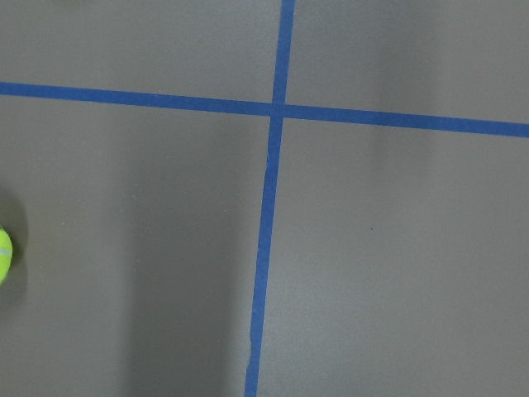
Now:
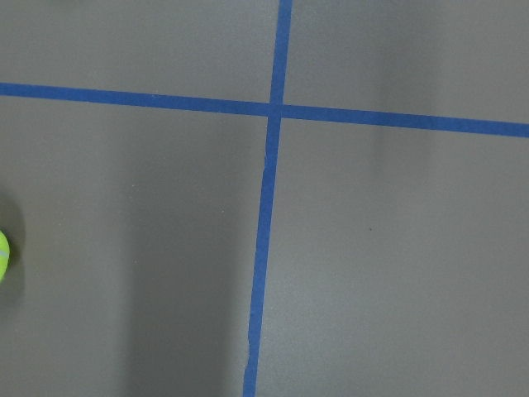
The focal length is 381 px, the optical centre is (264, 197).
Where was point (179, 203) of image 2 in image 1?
[182, 203]
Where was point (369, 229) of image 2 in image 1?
[371, 228]
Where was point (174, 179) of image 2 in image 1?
[177, 178]
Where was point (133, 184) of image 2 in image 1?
[136, 184]
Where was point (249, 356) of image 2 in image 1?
[250, 355]
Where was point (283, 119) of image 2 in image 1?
[285, 119]
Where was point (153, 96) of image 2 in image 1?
[156, 96]
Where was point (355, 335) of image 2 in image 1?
[357, 334]
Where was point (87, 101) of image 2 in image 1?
[90, 100]
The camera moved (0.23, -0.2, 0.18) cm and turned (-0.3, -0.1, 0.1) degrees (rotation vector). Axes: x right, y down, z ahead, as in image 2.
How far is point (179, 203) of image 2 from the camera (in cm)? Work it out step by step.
Same point in image 1: (182, 203)
Lens distortion: small
Without the rotation = (182, 203) rotated by (0.3, 0.1, -0.1) degrees = (183, 201)
Shift in x = 183 - 179 = 4 px, too small to triangulate
Depth by eye: about 30.3 cm
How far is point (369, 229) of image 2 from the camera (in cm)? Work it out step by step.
Same point in image 1: (371, 228)
Lens distortion: small
Without the rotation = (371, 228) rotated by (0.3, 0.1, -0.1) degrees = (372, 226)
Shift in x = 372 - 369 = 3 px, too small to triangulate
Depth by eye: about 29.6 cm
